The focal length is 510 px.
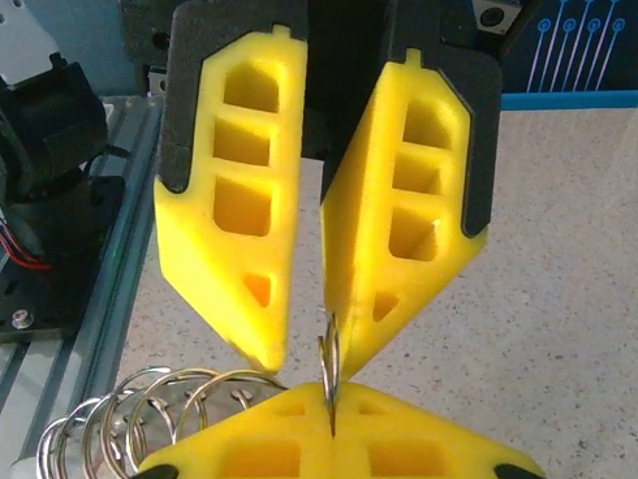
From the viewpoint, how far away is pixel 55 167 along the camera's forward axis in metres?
0.342

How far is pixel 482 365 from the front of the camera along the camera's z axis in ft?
1.132

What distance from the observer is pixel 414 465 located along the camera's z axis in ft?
0.239

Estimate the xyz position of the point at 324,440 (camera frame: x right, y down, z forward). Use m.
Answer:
(0.001, 0.027, 0.070)

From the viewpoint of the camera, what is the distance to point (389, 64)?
0.338 ft

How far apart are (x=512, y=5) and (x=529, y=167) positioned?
1.531 ft

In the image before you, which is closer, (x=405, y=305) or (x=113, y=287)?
(x=405, y=305)

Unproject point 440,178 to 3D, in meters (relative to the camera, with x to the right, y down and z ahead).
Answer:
(0.025, -0.012, 0.103)

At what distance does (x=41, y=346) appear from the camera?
0.352m

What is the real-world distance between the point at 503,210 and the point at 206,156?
0.443 meters

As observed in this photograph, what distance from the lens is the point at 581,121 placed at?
0.649 meters

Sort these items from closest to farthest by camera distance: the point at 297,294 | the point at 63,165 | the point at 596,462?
the point at 596,462 < the point at 63,165 < the point at 297,294

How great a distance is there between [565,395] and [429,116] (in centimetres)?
28.9

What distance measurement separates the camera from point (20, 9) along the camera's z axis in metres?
0.317

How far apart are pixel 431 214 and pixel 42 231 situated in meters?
0.358

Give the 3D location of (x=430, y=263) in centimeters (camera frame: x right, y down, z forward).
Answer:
(2.2, 0.5, 9.9)

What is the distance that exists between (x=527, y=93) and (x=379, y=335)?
75.0 cm

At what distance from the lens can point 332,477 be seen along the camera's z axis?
0.202 ft

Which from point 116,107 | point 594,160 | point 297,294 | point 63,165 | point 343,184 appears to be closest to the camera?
point 343,184

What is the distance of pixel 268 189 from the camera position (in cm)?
9.5

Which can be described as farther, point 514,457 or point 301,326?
point 301,326

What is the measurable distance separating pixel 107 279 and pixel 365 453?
379mm

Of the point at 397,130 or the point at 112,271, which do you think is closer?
the point at 397,130
